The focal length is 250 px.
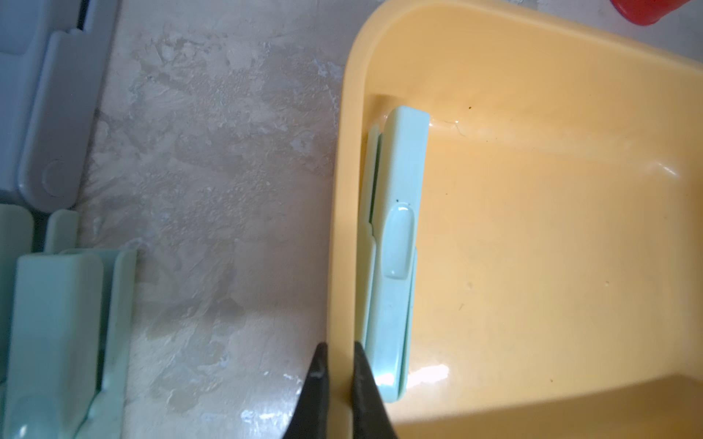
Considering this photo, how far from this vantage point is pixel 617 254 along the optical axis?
0.195m

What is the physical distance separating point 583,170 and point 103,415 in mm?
331

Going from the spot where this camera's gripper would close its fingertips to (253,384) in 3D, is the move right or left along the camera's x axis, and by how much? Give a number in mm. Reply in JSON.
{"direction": "left", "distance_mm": 51}

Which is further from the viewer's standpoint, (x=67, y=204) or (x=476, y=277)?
(x=476, y=277)

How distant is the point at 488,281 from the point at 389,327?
0.296 feet

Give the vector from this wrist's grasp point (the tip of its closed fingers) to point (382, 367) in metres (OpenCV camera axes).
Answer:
(0.019, 0.020, 0.026)

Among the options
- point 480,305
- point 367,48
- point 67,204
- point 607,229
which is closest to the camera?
point 367,48

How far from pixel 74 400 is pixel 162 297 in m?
0.045

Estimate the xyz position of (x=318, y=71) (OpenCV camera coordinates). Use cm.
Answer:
(-1.7, -9.0, 16.5)

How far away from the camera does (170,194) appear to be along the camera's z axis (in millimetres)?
138

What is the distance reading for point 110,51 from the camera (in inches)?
5.48

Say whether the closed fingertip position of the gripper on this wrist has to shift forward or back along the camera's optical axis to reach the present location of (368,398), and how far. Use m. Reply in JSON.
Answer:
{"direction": "back", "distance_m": 0.028}

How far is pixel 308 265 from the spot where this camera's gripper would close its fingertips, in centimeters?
6.4

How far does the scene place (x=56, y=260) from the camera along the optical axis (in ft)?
0.315

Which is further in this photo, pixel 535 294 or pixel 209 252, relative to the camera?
pixel 535 294

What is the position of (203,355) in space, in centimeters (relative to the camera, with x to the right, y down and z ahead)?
(-7.7, 7.2, 13.5)

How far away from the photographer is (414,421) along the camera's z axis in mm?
149

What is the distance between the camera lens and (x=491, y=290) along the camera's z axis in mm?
168

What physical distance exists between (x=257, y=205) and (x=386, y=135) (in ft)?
0.276

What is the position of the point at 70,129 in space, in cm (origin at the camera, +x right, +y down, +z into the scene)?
(-13.6, -4.0, 12.2)

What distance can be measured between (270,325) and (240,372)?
0.028 m

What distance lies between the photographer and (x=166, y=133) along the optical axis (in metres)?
0.141

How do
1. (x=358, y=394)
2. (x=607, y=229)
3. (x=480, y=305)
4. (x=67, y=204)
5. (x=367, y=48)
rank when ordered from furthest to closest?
(x=607, y=229), (x=480, y=305), (x=67, y=204), (x=367, y=48), (x=358, y=394)

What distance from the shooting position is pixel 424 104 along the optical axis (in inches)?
6.20

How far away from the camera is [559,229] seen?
0.184 meters

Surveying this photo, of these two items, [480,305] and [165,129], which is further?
[480,305]

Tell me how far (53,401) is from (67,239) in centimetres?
6.7
